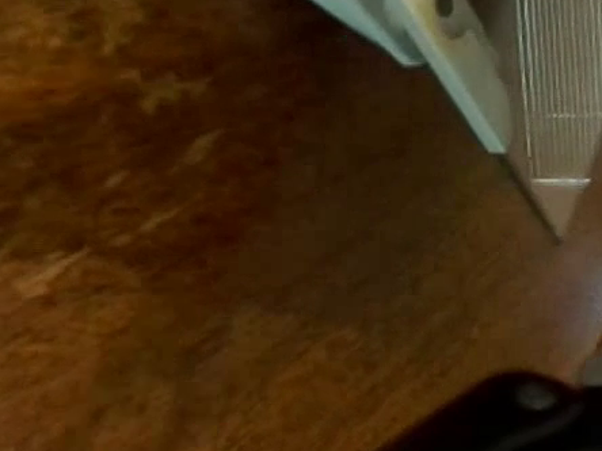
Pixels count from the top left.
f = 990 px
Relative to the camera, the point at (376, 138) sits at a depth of 25.9 centimeters.
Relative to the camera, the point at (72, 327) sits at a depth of 20.3 centimeters.
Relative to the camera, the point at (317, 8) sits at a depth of 23.9 centimeters.
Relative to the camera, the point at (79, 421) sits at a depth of 20.7 centimeters.
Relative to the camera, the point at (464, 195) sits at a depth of 29.0 centimeters.
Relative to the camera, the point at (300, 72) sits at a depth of 23.7 centimeters.
